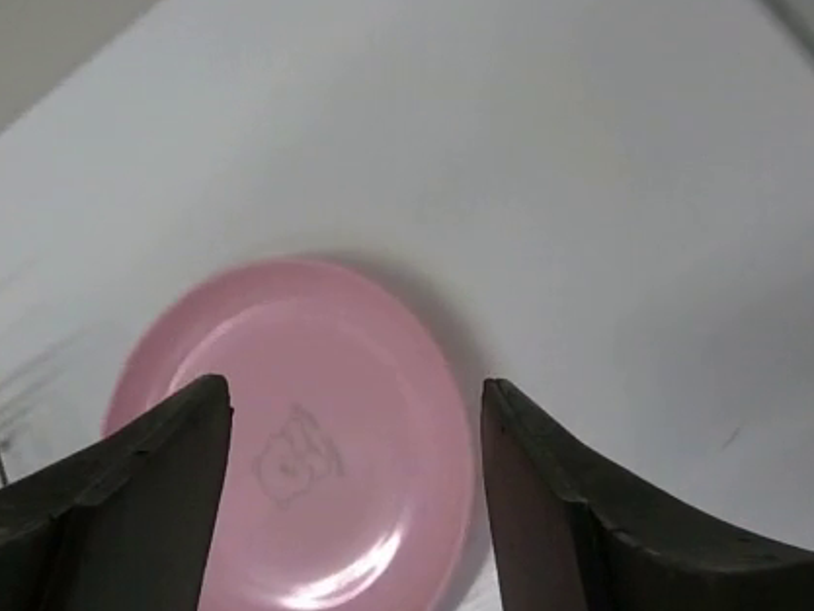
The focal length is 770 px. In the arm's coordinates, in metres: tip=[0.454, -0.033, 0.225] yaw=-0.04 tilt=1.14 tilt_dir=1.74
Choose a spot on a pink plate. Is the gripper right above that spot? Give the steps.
Pink plate: pixel (346, 512)
Where the gripper would land: (564, 438)
Gap right in the picture ≈ -0.103 m
Gap up in the picture ≈ -0.034 m
Picture right, in the arm's axes = (cos(yaw), sin(yaw)) = (cos(-0.04), sin(-0.04)) = (0.999, -0.040)
Picture up, in the arm's axes = (-sin(yaw), cos(yaw)) = (0.040, 0.999)
Move = gap right × picture right + gap up × picture up = -0.103 × (0.999, -0.040) + (-0.034) × (0.040, 0.999) = (-0.104, -0.030) m
Goal = tip + move = (0.454, -0.033) + (-0.104, -0.030) = (0.350, -0.063) m
Distance to move = √((-0.104)² + (-0.030)²) = 0.108 m
Lined up (within 0.02 m)? 0.108 ≥ 0.02, so no
